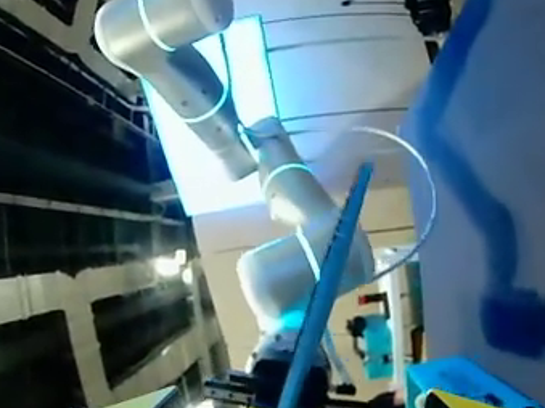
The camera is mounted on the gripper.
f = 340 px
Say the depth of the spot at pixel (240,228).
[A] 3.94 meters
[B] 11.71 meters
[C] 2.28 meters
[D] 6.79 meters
C
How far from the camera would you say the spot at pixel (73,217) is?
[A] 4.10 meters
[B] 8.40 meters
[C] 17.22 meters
A
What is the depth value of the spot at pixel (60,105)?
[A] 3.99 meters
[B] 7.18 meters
A
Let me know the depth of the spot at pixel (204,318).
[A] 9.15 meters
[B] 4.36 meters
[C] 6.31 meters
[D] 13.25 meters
C
